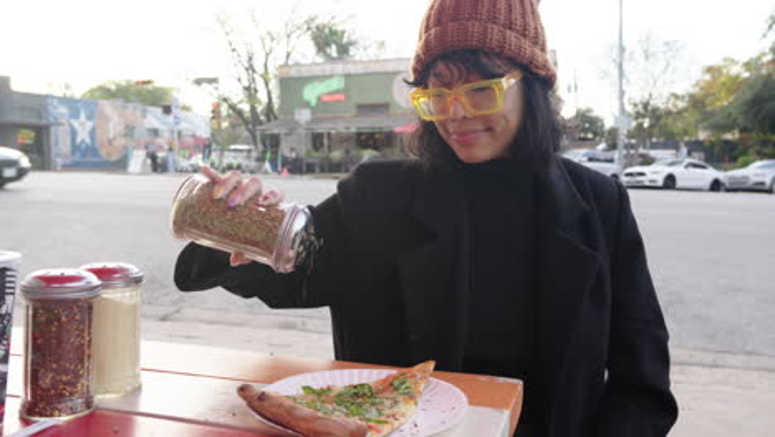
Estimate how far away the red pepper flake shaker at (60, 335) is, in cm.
118.4
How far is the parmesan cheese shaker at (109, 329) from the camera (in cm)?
134.7
